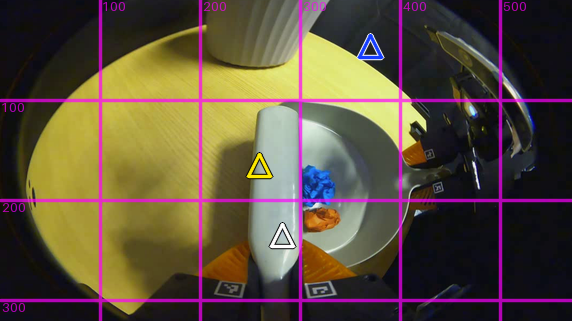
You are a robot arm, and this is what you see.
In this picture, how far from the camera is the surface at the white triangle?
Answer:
It's 3.9 inches away.
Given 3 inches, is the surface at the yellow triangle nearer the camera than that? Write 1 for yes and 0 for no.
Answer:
0
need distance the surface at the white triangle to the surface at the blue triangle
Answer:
It comes to 23.9 inches.
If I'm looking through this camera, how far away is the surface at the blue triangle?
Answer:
Estimated at 14.9 inches.
